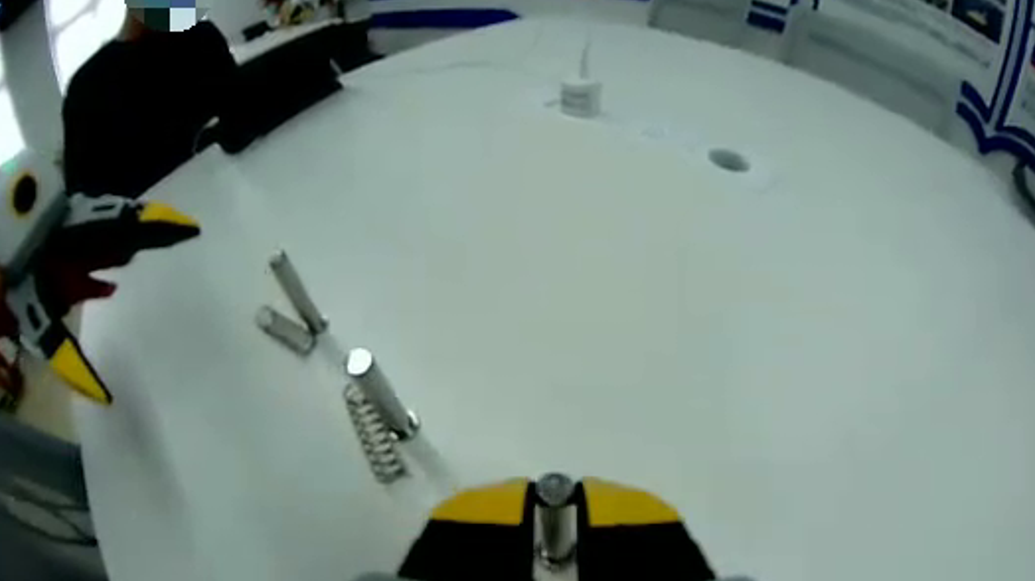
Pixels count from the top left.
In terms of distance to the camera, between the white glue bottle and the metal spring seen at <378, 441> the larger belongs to the white glue bottle.
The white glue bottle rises 4.4 cm from the tabletop.
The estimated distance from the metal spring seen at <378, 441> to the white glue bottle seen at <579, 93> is 36.9 cm.
